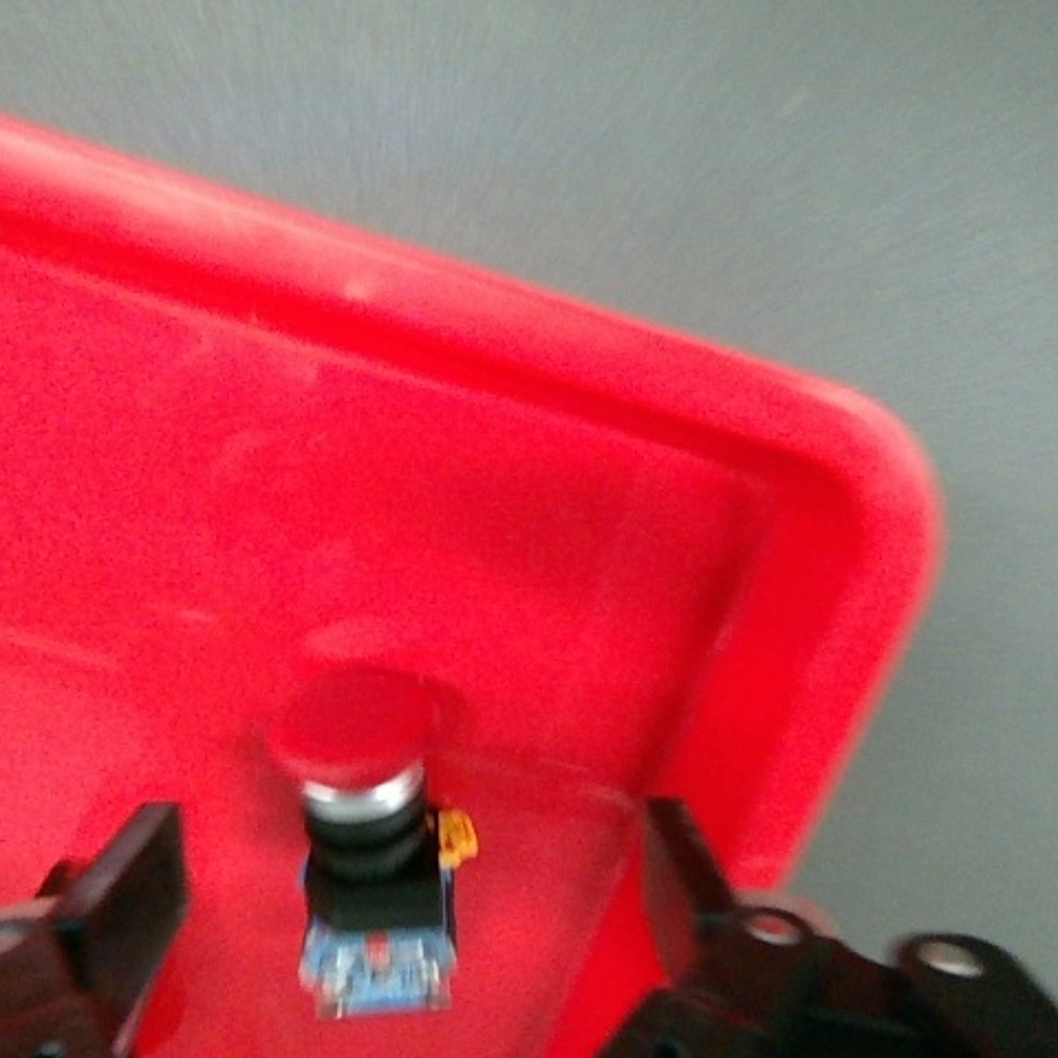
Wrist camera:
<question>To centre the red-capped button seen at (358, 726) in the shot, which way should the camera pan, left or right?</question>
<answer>Left.</answer>
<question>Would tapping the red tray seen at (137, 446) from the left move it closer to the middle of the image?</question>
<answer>Yes.</answer>
